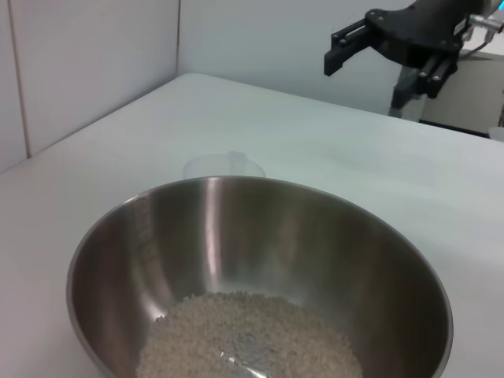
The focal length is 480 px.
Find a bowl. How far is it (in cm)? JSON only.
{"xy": [197, 236], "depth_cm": 37.2}
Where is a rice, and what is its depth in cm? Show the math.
Pixel: (219, 335)
Opposite edges: (150, 335), (342, 335)
Size in pixels = 342 − 150 = 192 px
Real size ≈ 13.7 cm
Depth = focal length × real size ÷ size in pixels = 480 × 13.7 ÷ 192 = 34.2 cm
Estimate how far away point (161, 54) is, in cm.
78.0
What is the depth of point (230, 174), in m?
0.558
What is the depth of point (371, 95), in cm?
82.1
